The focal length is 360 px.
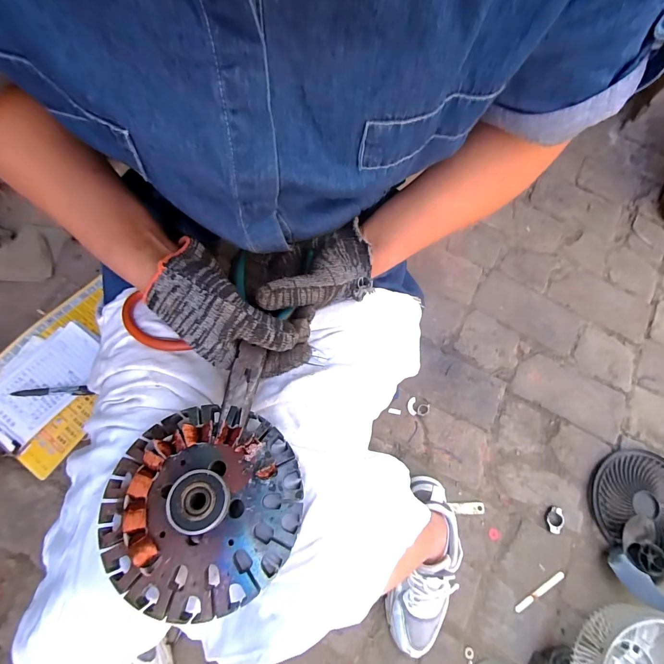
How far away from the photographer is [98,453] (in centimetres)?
29.2

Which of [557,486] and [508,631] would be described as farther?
[557,486]

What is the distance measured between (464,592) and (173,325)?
69.7cm

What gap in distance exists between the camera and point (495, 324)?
796 millimetres

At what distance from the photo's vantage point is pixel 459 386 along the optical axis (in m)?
0.766

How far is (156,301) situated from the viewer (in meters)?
0.269

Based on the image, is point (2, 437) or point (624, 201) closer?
point (2, 437)

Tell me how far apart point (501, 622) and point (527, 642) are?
52mm

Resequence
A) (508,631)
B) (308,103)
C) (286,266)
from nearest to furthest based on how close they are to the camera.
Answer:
(308,103)
(286,266)
(508,631)

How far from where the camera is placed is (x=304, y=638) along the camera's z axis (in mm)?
244

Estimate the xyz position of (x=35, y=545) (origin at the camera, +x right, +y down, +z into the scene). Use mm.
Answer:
(-489, 351, 586)

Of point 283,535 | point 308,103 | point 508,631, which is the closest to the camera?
point 308,103

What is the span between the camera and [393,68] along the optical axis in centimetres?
19.0

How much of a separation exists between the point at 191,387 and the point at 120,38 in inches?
10.01

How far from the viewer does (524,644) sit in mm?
620

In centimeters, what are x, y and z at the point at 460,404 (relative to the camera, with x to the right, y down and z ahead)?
(27.1, 15.3, 75.3)

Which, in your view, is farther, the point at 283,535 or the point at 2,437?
the point at 2,437

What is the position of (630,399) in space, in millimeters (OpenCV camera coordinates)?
(643, 145, 765)

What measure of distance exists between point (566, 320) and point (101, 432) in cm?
90.2

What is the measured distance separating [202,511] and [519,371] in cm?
72.6

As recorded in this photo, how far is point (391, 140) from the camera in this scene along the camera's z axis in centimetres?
22.5

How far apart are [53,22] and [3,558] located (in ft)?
2.713

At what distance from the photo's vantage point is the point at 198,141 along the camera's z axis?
0.197 metres
